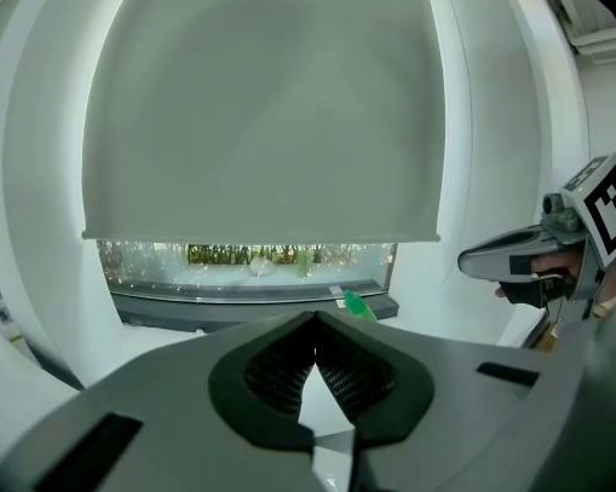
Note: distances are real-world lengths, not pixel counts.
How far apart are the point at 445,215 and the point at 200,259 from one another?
0.70 metres

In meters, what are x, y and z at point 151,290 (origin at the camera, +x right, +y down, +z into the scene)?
(-0.533, 0.166, 0.521)

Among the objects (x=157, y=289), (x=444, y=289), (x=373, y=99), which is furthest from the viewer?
(x=157, y=289)

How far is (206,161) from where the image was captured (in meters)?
0.26

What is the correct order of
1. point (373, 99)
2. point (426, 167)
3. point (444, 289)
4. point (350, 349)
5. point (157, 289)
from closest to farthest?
point (350, 349), point (373, 99), point (426, 167), point (444, 289), point (157, 289)

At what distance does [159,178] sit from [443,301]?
2.170 feet

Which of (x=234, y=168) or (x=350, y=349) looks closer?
(x=350, y=349)

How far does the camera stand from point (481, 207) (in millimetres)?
289

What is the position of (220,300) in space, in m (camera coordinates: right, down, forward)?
(-0.264, 0.169, 0.525)

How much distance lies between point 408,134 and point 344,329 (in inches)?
15.14

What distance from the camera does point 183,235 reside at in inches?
11.57

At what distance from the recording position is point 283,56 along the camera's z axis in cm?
21.4

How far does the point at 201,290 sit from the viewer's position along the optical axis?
0.55m

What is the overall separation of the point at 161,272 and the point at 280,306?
0.43 metres

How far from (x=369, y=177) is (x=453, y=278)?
12.38 inches

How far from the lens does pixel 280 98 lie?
24.3 cm

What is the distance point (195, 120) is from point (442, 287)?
0.63 m

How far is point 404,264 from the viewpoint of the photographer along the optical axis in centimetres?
53.3

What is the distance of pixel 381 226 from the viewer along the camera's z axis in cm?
35.1

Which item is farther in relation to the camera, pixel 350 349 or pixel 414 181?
pixel 414 181

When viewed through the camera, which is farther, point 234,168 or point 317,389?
point 317,389

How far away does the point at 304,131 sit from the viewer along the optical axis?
0.27 meters

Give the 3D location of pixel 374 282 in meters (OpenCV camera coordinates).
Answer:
(0.244, 0.138, 0.651)
